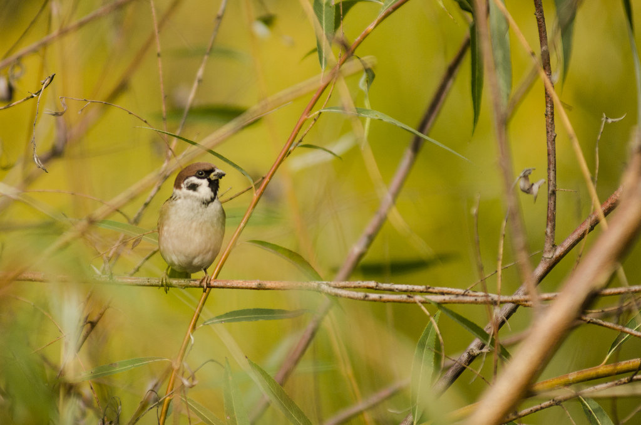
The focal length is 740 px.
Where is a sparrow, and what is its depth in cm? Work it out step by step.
Position in the image: (192, 222)
Edges: (165, 291), (203, 162)
Size in the image = sqrt((203 - 165)^2 + (291 - 162)^2) = 134 px
True size: about 9.5 cm
Distance = focal length * true size / size in the image = 740 * 9.5 / 134 = 52.5 cm
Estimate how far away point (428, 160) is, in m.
0.606
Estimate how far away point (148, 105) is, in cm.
60.7
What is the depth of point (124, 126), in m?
0.625
